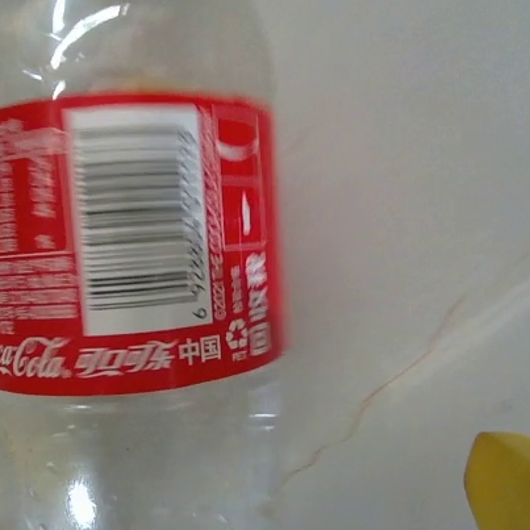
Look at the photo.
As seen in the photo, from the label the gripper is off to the right.
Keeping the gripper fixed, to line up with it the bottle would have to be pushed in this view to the right.
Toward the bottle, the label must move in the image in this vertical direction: up.
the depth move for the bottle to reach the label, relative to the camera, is closer
